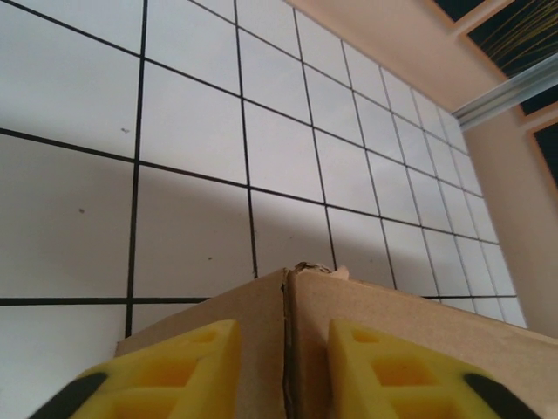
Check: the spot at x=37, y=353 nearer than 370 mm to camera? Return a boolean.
true
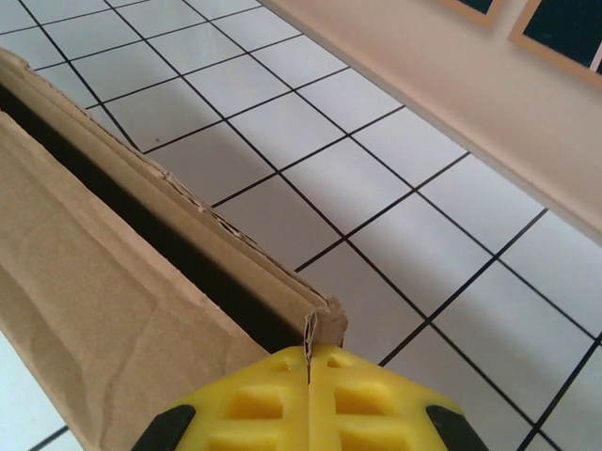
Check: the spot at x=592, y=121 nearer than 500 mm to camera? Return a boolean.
true
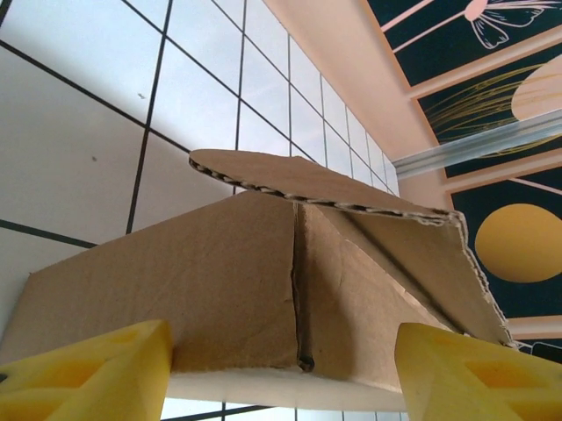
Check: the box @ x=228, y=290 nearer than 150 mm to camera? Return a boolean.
true
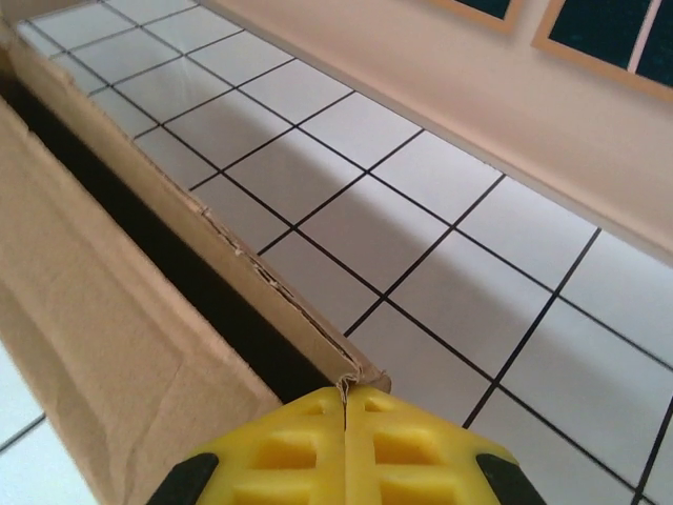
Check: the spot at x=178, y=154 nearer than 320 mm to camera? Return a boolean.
false
